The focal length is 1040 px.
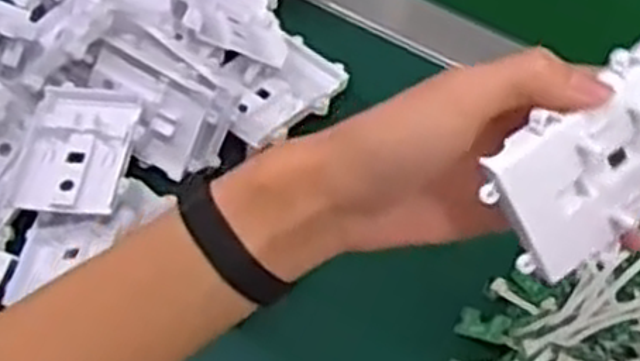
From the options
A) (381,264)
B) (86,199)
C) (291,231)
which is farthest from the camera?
(381,264)

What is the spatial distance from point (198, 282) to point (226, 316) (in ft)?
0.064

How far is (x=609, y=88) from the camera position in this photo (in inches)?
14.67

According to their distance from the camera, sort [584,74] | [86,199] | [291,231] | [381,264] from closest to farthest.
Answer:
1. [584,74]
2. [291,231]
3. [86,199]
4. [381,264]

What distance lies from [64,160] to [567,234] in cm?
31.7

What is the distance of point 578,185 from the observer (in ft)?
1.272

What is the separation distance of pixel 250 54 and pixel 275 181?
23.9 centimetres

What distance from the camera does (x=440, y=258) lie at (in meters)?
0.687

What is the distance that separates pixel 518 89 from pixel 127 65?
315 millimetres

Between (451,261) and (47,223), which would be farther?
(451,261)

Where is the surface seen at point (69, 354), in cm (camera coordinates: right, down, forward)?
(-10.3, 7.2, 43.4)

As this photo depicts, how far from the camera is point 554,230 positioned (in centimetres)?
39.3

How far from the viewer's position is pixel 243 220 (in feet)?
1.367

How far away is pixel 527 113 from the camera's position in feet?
1.252

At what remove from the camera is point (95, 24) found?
605 mm

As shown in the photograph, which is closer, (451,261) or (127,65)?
(127,65)

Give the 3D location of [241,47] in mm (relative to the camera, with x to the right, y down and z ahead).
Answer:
(-48, -81, 633)

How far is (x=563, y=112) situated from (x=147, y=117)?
314 mm

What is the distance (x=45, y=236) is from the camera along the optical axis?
0.592 meters

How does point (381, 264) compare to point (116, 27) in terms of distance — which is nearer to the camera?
point (116, 27)

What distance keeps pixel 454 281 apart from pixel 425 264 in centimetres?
2.3

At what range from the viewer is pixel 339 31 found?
70.5 centimetres

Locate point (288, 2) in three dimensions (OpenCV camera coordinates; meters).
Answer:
(-0.021, -0.120, 0.700)
